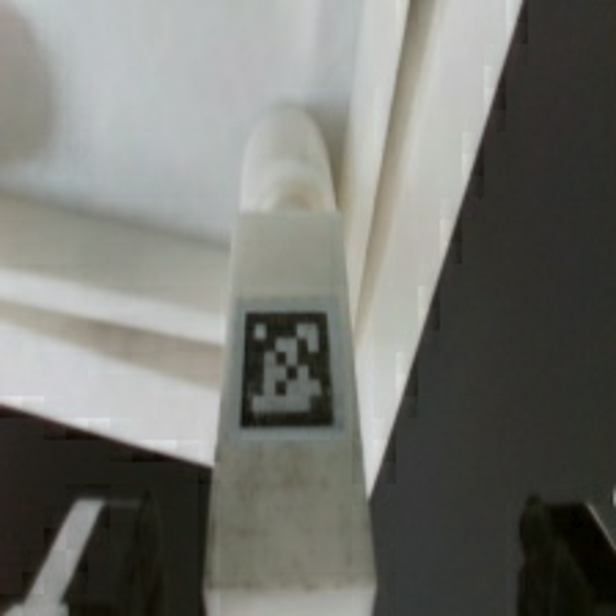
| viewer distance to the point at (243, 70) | 14.8 centimetres |
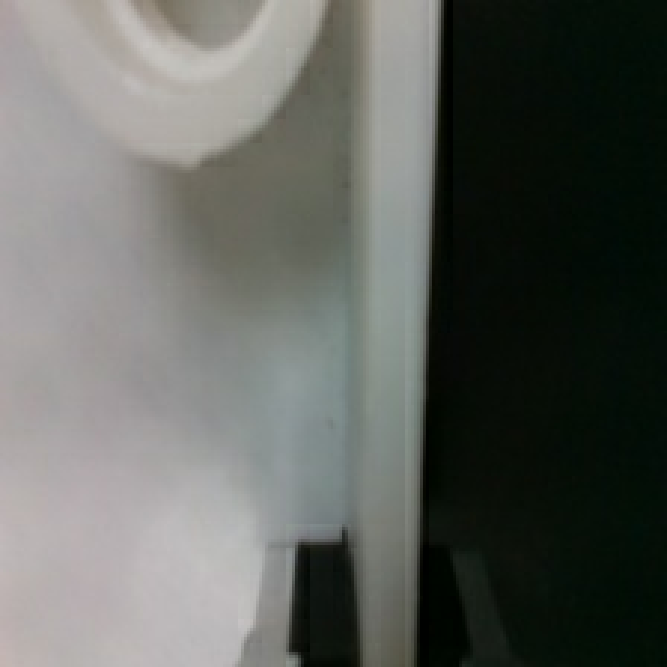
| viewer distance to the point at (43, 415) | 8.2 centimetres |
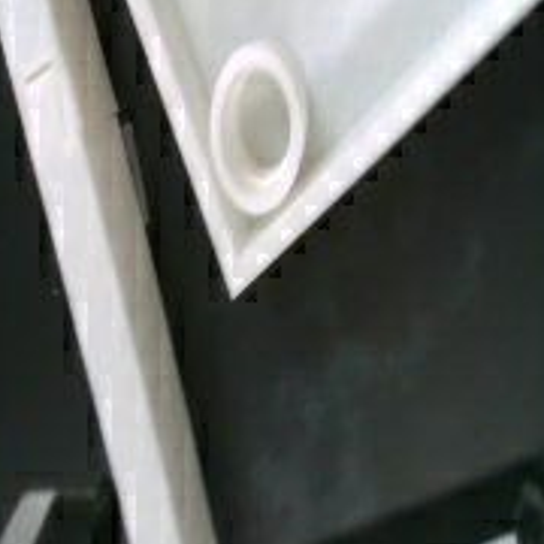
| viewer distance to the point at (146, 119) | 20.0 centimetres |
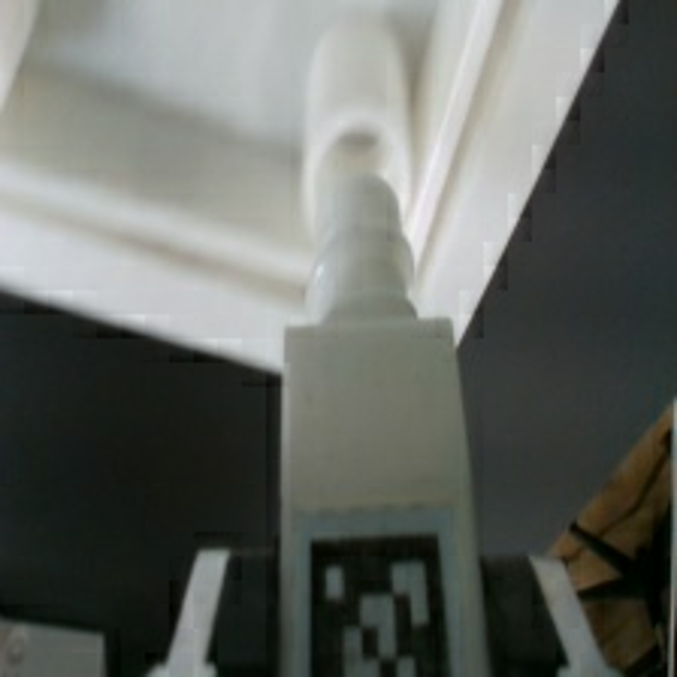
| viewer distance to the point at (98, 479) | 27.3 centimetres |
